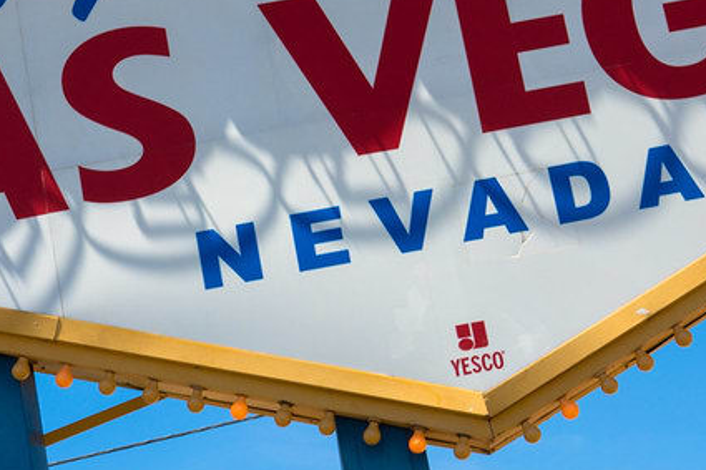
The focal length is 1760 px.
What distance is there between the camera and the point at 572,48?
24.2 ft

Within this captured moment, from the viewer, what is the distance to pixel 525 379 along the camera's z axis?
22.2 feet

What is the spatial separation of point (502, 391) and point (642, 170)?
43.5 inches

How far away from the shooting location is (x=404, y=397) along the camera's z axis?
6758mm

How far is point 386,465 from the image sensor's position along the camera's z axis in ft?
22.7

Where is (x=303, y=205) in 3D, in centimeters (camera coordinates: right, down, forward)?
(-20, -12, 716)

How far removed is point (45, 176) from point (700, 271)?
8.81ft

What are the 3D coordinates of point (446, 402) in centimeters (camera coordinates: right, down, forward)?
(36, 64, 675)

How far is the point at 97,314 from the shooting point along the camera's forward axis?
23.1 ft

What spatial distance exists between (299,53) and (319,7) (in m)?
0.22

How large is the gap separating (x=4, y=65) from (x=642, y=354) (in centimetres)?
292

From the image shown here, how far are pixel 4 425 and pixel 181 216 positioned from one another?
3.65 ft

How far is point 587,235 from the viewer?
7.03 metres

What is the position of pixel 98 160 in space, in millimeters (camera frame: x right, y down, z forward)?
(-1051, -308, 7301)

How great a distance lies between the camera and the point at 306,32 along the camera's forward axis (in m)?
7.44

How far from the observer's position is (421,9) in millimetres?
7469

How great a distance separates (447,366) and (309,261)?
28.0 inches

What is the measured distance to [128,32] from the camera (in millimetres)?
7504
